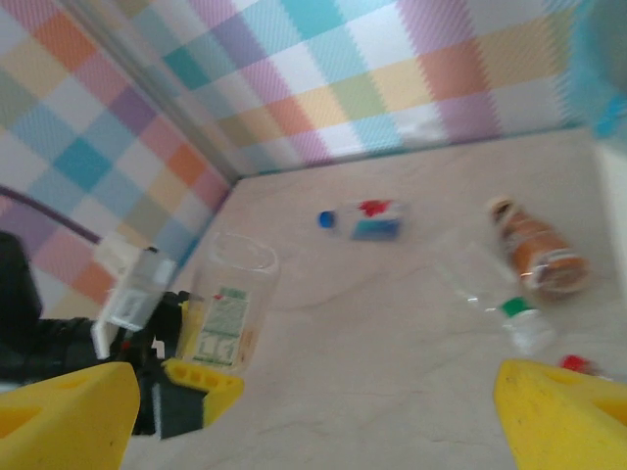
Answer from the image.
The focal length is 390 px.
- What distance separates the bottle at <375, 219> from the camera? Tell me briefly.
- 59.3 cm or so.
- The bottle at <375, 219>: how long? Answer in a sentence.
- It's 14.8 cm long.
